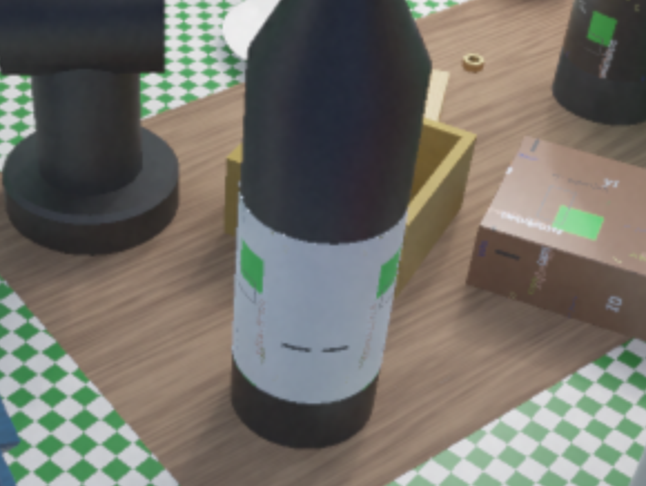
measured depth of the bottle at pixel <326, 181> - 21.5 in
line length the bottle at pixel <326, 181> to the point at <526, 21> - 23.3 in
range the point at <388, 186> to the point at <484, 186> - 13.1 in
